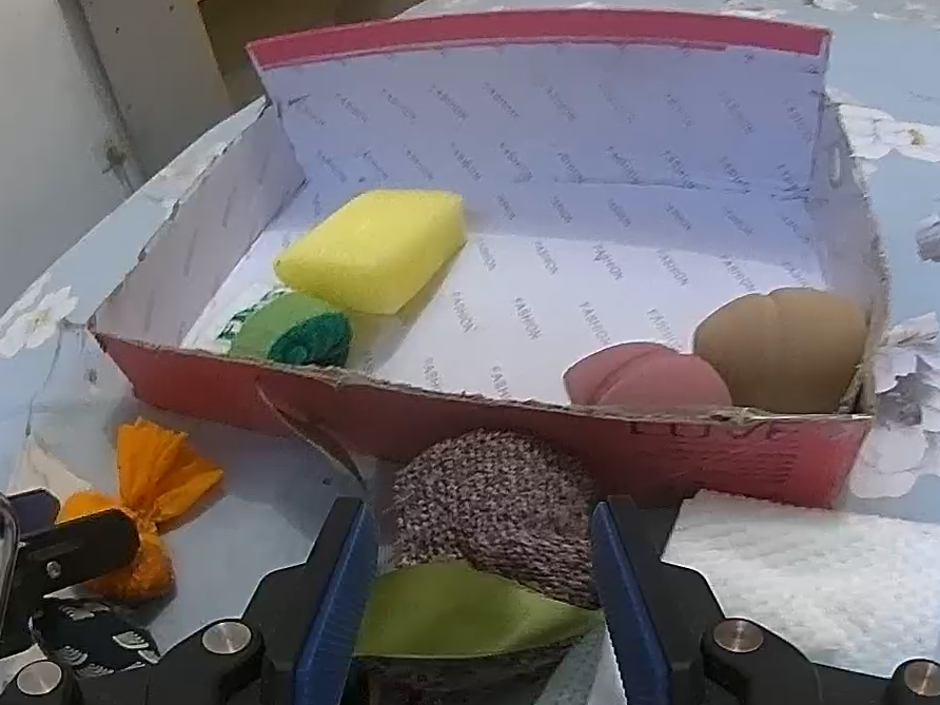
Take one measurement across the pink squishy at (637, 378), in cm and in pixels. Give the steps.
Physical span ≈ 4.7 cm
Opposite edges: (564, 378), (721, 378)
Span in the image = 721 − 564 = 157 px
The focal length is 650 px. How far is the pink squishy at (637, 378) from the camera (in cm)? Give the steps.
Depth = focal length × physical span ÷ span in the image = 650 × 4.7 ÷ 157 = 19.5 cm
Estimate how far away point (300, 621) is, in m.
0.08
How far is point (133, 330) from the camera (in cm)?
25.1
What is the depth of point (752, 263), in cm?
24.8
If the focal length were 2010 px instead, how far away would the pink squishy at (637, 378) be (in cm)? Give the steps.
Depth = focal length × physical span ÷ span in the image = 2010 × 4.7 ÷ 157 = 60.2 cm
